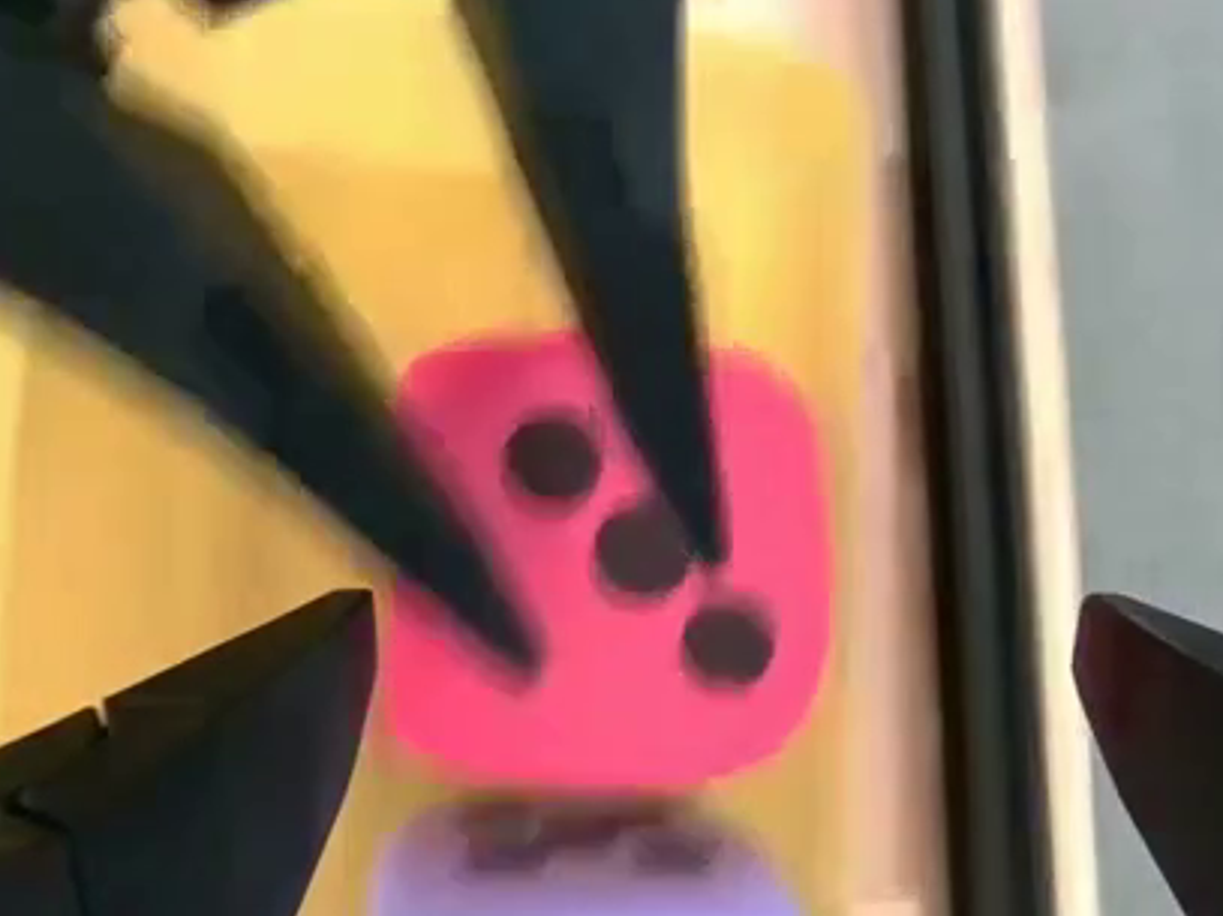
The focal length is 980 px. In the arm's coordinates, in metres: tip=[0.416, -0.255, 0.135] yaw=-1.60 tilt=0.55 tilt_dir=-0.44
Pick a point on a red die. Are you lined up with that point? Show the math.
Red die: pixel (599, 569)
Where the gripper would land: (625, 618)
Offset right in the image ≈ -0.004 m
Offset up in the image ≈ 0.008 m
Image right, in the arm's axes = (cos(yaw), sin(yaw)) = (cos(-1.60), sin(-1.60)) = (-0.029, -1.000)
Image up, in the arm's axes = (-sin(yaw), cos(yaw)) = (1.000, -0.029)
Move = offset right * image right + offset up * image up = -0.004 * (-0.029, -1.000) + 0.008 * (1.000, -0.029) = (0.008, 0.004) m
Target = tip + move = (0.416, -0.255) + (0.008, 0.004) = (0.424, -0.251) m
Distance to move = sqrt(0.008^2 + 0.004^2) = 0.009 m
Lined up (within 0.02 m)? 0.009 < 0.02, so yes
